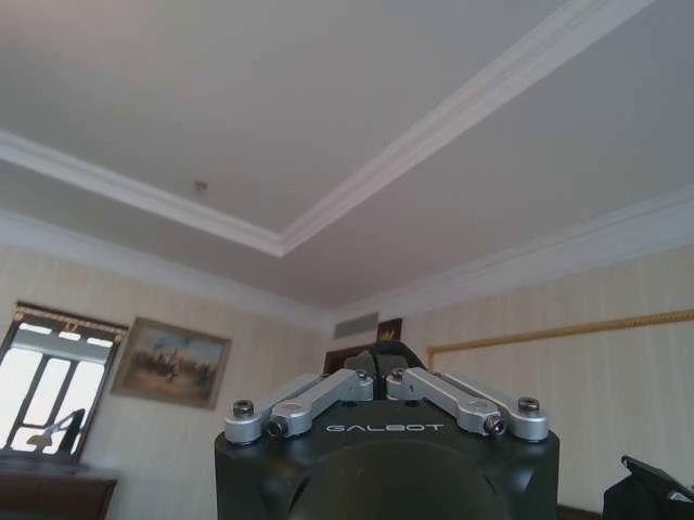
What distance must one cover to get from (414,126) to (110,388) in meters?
2.817

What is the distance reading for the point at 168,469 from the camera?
316.2cm

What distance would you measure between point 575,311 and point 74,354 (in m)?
3.210

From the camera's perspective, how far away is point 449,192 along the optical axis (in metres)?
2.024

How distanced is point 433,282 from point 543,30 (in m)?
1.868

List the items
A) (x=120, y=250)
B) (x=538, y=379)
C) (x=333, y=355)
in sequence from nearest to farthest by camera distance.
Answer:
(x=538, y=379)
(x=120, y=250)
(x=333, y=355)

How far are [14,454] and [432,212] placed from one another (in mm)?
3005

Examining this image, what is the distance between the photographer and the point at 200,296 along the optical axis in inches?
141.97

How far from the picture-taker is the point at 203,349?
3.504 meters

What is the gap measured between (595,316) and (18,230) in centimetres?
369.6

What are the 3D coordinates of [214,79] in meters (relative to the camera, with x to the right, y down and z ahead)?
(-0.552, -0.757, 1.744)

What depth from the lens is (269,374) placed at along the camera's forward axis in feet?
12.310

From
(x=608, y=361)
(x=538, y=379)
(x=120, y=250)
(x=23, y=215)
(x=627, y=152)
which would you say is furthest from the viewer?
(x=120, y=250)

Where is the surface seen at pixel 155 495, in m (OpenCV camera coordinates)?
(-1.405, 1.687, 3.074)

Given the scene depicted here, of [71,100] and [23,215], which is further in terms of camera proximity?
[23,215]

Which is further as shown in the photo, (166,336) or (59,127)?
(166,336)

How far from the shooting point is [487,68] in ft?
5.000

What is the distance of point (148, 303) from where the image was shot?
11.080 ft

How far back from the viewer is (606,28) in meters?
1.202

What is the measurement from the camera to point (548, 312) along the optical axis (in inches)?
85.62

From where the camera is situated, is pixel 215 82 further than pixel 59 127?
No

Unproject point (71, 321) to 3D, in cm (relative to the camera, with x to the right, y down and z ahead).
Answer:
(-197.9, 40.9, 301.7)

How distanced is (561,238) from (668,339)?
0.711 m
